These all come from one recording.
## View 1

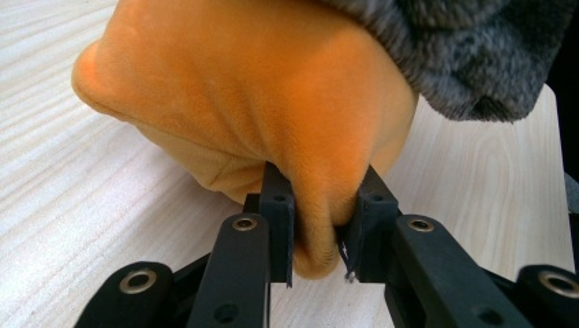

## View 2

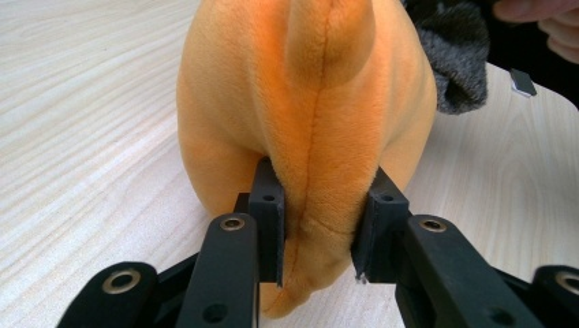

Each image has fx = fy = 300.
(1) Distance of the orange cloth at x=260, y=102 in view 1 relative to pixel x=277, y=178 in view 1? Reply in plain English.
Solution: Straight-line distance, pixel x=277, y=178 in view 1 to the orange cloth at x=260, y=102 in view 1: 0.9 inches.
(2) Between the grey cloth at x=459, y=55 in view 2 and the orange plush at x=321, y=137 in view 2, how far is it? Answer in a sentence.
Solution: The direct distance between the orange plush at x=321, y=137 in view 2 and the grey cloth at x=459, y=55 in view 2 works out to 5.5 inches.
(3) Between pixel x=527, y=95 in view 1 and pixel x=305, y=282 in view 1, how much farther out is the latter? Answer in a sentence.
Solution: Compared with pixel x=527, y=95 in view 1, pixel x=305, y=282 in view 1 is farther from the lens by 1.0 inches.
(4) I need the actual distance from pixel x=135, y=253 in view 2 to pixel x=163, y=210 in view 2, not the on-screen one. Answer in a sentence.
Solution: The straight-line distance between pixel x=135, y=253 in view 2 and pixel x=163, y=210 in view 2 is 1.0 inches.
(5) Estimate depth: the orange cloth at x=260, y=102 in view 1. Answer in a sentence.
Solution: The z-distance from the camera to the orange cloth at x=260, y=102 in view 1 is 3.2 inches.
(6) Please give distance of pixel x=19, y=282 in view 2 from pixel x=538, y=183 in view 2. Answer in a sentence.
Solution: Taking depth into account, pixel x=19, y=282 in view 2 and pixel x=538, y=183 in view 2 are 12.8 inches apart.
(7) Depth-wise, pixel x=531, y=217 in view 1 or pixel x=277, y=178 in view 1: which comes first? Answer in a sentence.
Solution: Of pixel x=531, y=217 in view 1 and pixel x=277, y=178 in view 1, the shallower in depth is pixel x=277, y=178 in view 1.
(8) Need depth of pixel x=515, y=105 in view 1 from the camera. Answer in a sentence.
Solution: Pixel x=515, y=105 in view 1 sits 4.6 inches from the camera.
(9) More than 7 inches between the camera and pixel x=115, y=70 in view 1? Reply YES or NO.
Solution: NO.
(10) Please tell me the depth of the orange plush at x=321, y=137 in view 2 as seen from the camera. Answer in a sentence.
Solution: The camera's distance to the orange plush at x=321, y=137 in view 2 comes out to 3.0 inches.
